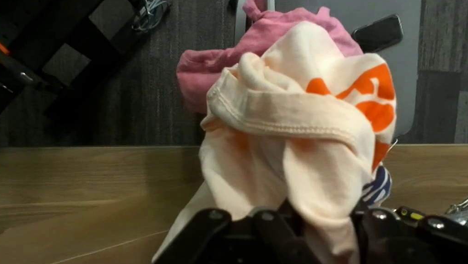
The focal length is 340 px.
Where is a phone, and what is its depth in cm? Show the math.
Location: (378, 35)
Edge pixels: (373, 22), (384, 49)
Apparent span = sqrt((384 - 373)**2 + (49 - 22)**2) = 29 px
Physical span ~ 7.9 cm
Depth = focal length * physical span / apparent span = 340 * 7.9 / 29 = 92.6 cm
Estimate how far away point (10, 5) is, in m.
0.524
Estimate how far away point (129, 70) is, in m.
1.328
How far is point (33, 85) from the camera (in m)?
0.518
